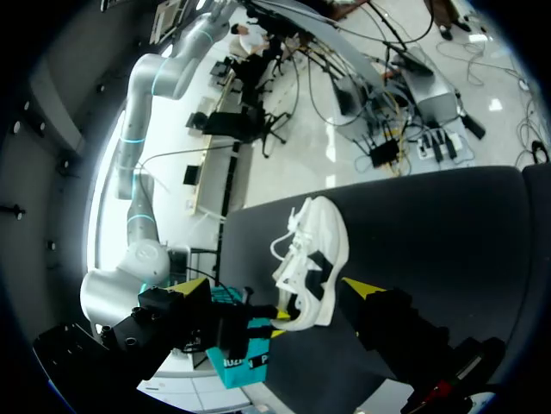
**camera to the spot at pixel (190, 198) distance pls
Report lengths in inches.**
113.5

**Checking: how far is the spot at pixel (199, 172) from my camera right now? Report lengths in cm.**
266.0

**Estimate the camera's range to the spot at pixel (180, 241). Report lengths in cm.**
273.7

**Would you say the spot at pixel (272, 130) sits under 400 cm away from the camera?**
Yes.

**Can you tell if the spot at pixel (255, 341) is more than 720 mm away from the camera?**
No.

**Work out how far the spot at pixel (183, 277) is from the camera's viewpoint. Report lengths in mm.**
2443

